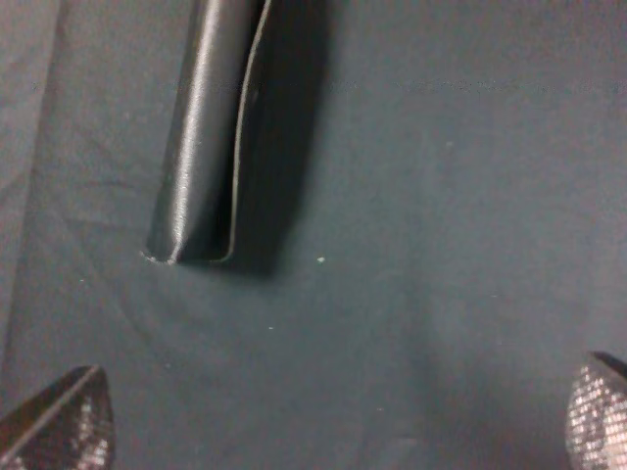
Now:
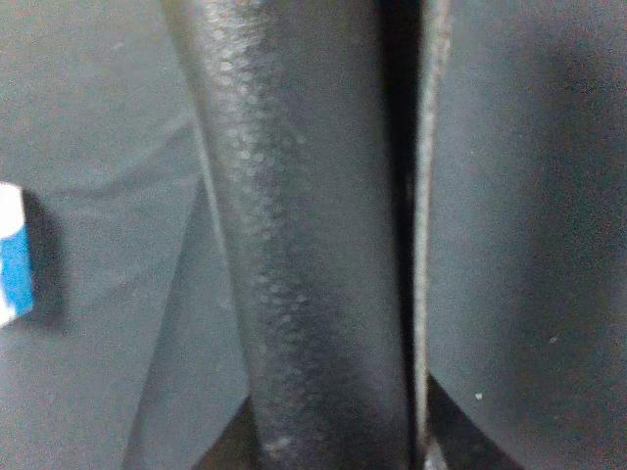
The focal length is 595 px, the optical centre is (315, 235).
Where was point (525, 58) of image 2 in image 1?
out of view
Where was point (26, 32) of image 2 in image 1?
out of view
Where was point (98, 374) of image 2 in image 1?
out of view
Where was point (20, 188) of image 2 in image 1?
out of view
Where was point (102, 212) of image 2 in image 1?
out of view
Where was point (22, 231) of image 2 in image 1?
out of view
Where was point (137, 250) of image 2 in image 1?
out of view
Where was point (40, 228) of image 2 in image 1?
out of view
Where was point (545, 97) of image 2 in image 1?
out of view
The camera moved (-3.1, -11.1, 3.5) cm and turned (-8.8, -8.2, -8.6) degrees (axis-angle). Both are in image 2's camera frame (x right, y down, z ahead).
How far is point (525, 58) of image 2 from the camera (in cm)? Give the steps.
In image 1: out of view, so can't triangulate
Depth ~ 25.8 cm
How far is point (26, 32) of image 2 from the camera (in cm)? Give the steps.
In image 1: out of view, so can't triangulate
Depth ~ 28.9 cm
